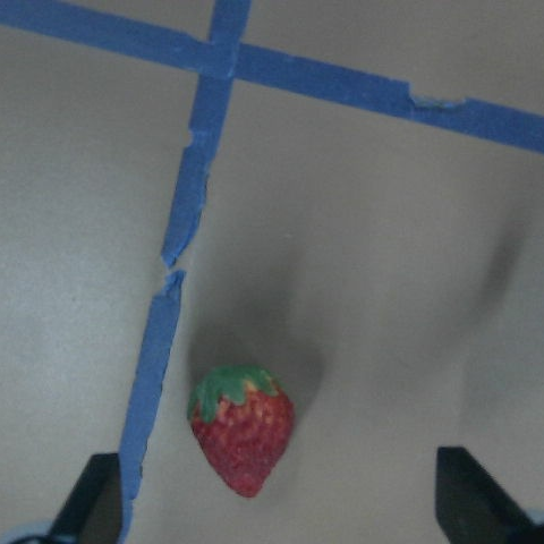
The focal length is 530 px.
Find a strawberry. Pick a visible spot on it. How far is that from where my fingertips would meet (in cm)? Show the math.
Where the fingertips would meet: pixel (275, 463), depth ≈ 16.0 cm
Strawberry: pixel (239, 408), depth ≈ 14.7 cm
Ahead = object depth - fingertip depth = 14.7 - 16.0 = -1.3 cm
Right of the fingertips ≈ -1.1 cm
Down from the fingertips ≈ -2.0 cm
Distance = √(ahead² + right² + down²) = √((-1.3)² + (-1.1)² + (-2.0)²) = 2.6 cm
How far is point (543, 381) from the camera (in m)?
0.166
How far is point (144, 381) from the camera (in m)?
0.174
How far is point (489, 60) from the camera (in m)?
0.147
